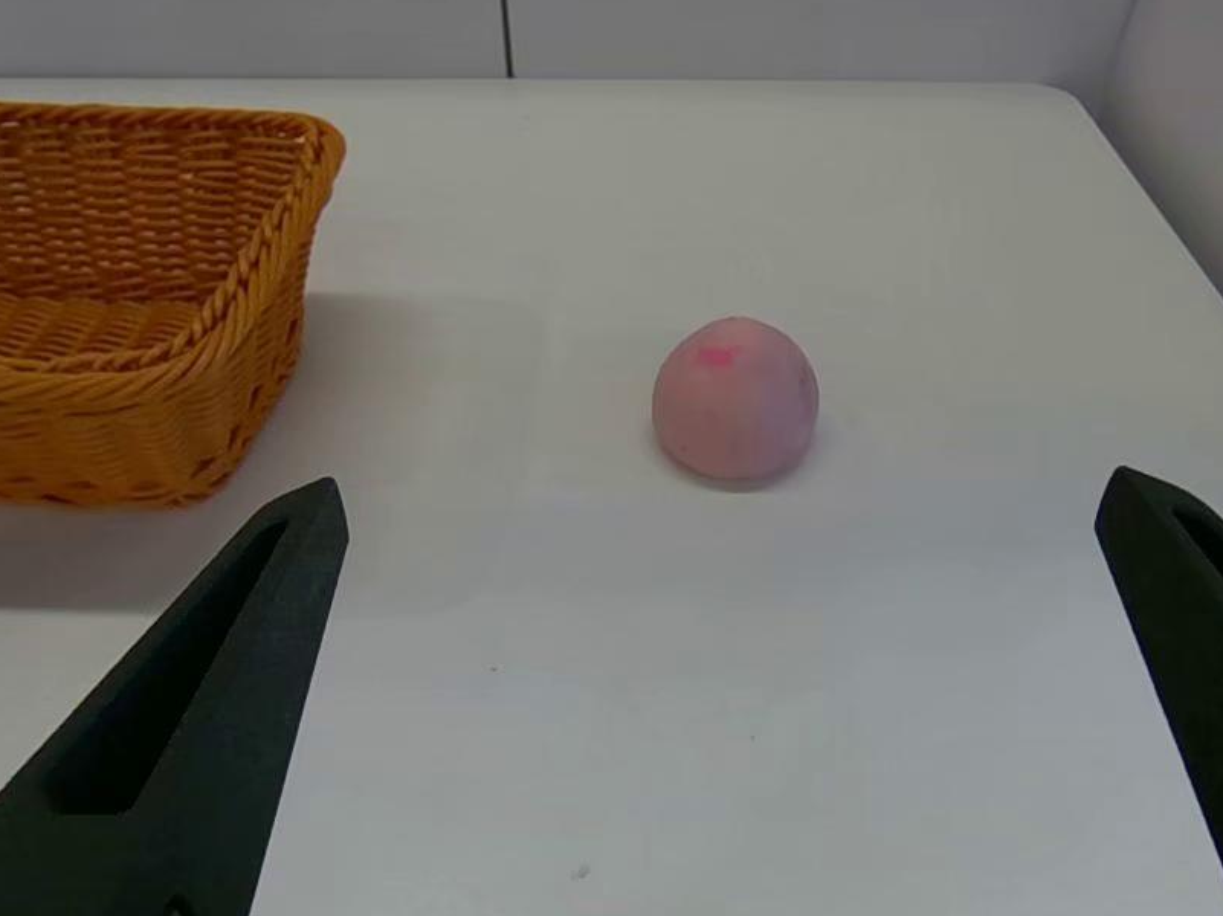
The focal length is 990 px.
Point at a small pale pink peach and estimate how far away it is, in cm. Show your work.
Position in the image: (735, 400)
Opposite edges: (715, 484), (757, 320)
Size in pixels = √((757 - 715)² + (484 - 320)²) = 169 px
True size ≈ 6.3 cm
Distance from the camera = focal length · true size / size in pixels = 990 · 6.3 / 169 = 36.9 cm
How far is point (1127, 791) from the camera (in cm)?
28.7
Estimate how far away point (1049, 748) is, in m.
0.298
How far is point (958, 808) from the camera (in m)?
0.284
